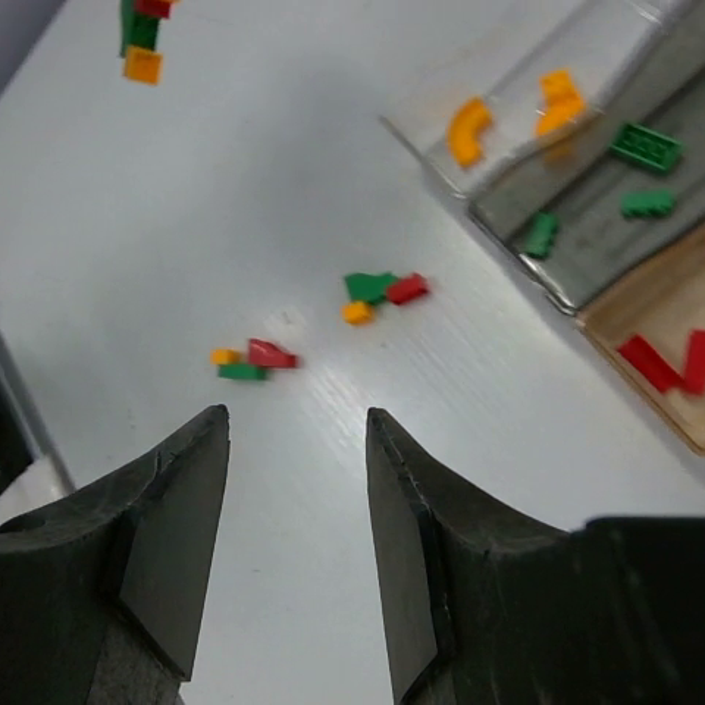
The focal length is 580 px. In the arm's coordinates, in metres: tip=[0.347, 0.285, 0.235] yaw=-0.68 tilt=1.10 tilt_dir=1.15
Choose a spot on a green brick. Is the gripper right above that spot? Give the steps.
Green brick: pixel (645, 147)
Going straight down, the gripper lands at: (478, 436)
Error right in the picture ≈ 0.101 m
Error up in the picture ≈ 0.156 m
Picture right, in the arm's axes = (cos(yaw), sin(yaw)) = (cos(-0.68), sin(-0.68)) = (0.778, -0.629)
Picture up, in the arm's axes = (-sin(yaw), cos(yaw)) = (0.629, 0.778)
Move = error right × picture right + error up × picture up = 0.101 × (0.778, -0.629) + 0.156 × (0.629, 0.778) = (0.177, 0.058) m
Target = tip + move = (0.347, 0.285) + (0.177, 0.058) = (0.524, 0.343) m
Length of the move = √(0.177² + 0.058²) = 0.186 m
Lined up (within 0.02 m)? 0.186 ≥ 0.02, so no
